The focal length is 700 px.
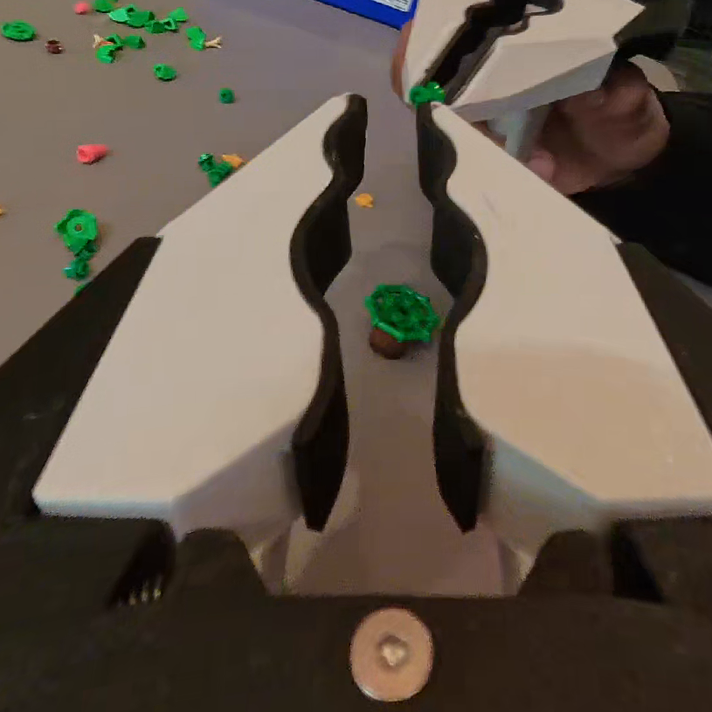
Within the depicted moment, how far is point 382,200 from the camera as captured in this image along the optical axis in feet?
1.15

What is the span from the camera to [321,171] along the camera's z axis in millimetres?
106

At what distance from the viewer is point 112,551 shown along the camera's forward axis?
0.07 meters

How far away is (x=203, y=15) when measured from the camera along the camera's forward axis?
43.1 cm

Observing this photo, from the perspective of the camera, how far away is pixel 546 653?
0.187 ft

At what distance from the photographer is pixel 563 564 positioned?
0.06 metres
